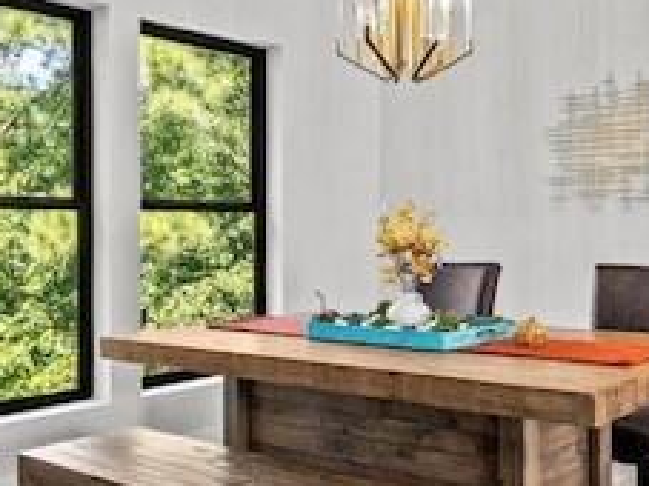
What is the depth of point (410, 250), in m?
2.695
